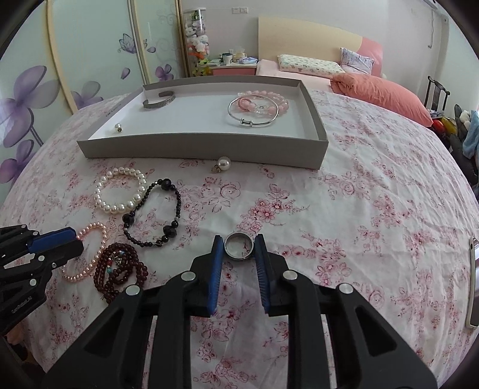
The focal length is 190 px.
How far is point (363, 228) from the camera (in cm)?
13.0
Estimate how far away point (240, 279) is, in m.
0.11
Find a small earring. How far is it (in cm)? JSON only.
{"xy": [223, 164], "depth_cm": 17.2}
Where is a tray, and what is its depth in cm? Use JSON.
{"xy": [195, 126], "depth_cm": 23.2}
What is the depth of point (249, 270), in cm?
11.7
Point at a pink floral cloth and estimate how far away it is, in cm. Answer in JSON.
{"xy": [386, 219], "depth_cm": 13.2}
